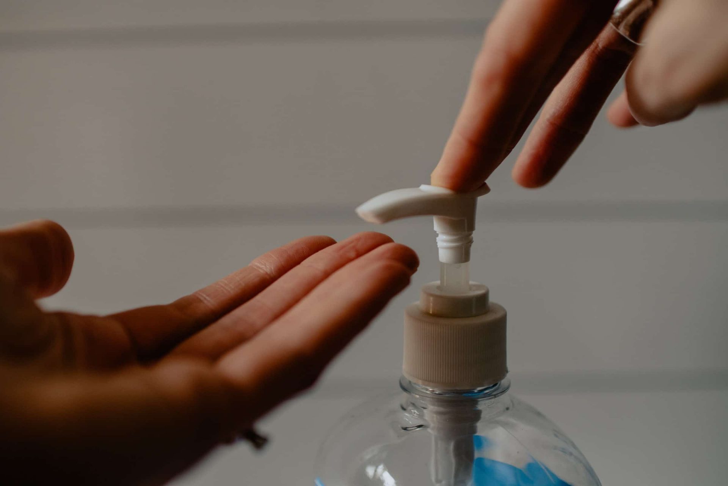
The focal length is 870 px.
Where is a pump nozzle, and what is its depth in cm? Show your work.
Position in the image: (436, 207)
Edges: (367, 201), (474, 226)
Apparent span = √((474 - 367)² + (226 - 201)²) = 110 px
Physical span ≈ 3.2 cm
Distance from the camera = focal length · physical span / apparent span = 870 · 3.2 / 110 = 25.3 cm
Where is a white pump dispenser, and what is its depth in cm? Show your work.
Position in the image: (451, 301)
Edges: (424, 186), (467, 388)
Apparent span = √((467 - 424)² + (388 - 186)²) = 207 px
Physical span ≈ 6.2 cm
Distance from the camera = focal length · physical span / apparent span = 870 · 6.2 / 207 = 26.1 cm
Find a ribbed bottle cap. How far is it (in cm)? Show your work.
Position in the image: (455, 341)
Edges: (404, 336), (505, 344)
Apparent span = √((505 - 404)² + (344 - 336)²) = 101 px
Physical span ≈ 3.1 cm
Distance from the camera = focal length · physical span / apparent span = 870 · 3.1 / 101 = 26.7 cm
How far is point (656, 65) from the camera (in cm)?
23.8
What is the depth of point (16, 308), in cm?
20.8
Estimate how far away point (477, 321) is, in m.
0.258
